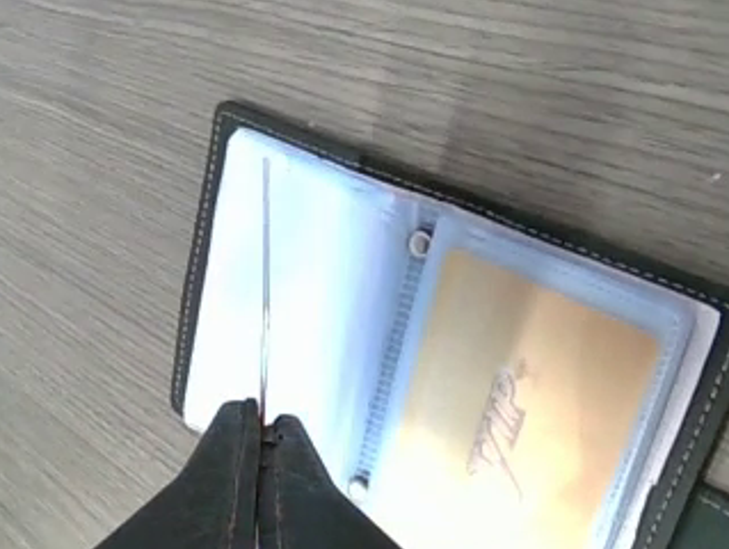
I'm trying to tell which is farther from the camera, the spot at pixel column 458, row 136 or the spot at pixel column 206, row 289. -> spot at pixel column 206, row 289
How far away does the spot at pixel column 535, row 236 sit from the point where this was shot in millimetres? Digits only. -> 206
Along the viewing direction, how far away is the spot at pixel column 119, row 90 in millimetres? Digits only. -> 296
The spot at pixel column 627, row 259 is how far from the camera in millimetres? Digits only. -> 194
